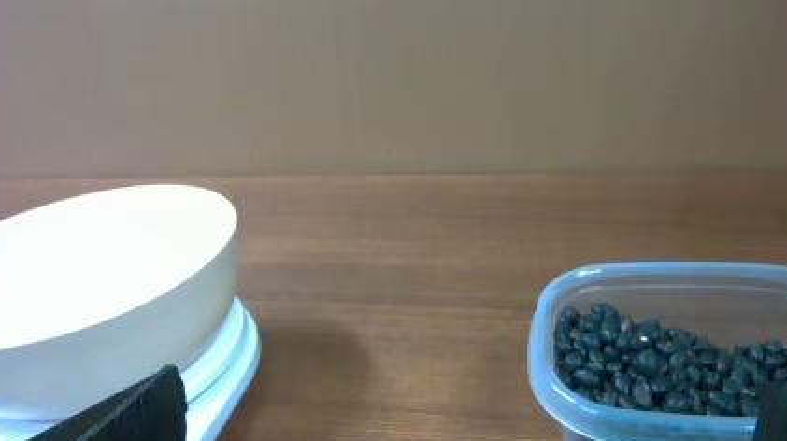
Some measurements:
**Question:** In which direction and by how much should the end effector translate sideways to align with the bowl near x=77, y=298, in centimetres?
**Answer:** About 24.8 centimetres left.

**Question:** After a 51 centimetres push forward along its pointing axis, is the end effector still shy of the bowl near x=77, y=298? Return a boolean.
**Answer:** false

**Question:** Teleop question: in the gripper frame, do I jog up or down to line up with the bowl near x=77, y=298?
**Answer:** It's down.

